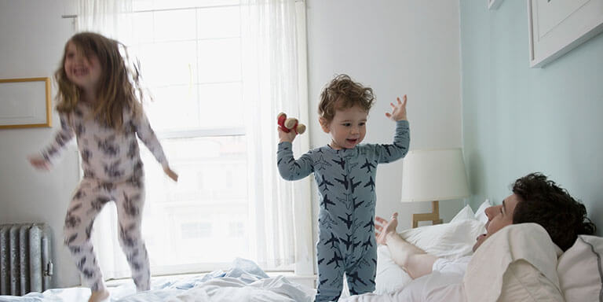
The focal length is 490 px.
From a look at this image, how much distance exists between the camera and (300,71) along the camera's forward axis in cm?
363

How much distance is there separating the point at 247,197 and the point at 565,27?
105 inches

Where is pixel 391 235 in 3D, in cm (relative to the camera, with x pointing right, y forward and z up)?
(45, 244, -42)

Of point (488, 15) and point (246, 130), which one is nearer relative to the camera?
point (488, 15)

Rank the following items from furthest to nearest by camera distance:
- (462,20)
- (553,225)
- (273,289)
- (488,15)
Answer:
(462,20) > (488,15) > (273,289) > (553,225)

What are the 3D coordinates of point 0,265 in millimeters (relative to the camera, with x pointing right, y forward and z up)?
(-2166, 3525, -822)

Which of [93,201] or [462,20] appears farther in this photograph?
[462,20]

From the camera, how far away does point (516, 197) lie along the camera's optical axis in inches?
55.2

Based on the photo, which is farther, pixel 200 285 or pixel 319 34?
pixel 319 34

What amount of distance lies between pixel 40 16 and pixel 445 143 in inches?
129

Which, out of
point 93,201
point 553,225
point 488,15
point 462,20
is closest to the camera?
point 553,225

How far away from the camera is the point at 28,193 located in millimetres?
3842

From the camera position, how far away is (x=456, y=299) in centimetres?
114

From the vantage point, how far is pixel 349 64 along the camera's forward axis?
3.62 meters

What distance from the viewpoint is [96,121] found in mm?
1448

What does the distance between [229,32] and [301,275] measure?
6.35ft

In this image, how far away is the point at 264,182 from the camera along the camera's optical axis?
3.61 metres

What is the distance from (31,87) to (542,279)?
12.8ft

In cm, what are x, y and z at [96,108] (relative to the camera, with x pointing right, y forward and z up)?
(-59, 141, 12)

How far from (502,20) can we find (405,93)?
1.32 meters

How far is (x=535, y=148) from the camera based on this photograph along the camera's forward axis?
6.07 feet

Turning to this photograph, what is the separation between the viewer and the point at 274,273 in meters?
3.74

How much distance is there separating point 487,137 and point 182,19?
8.00 feet
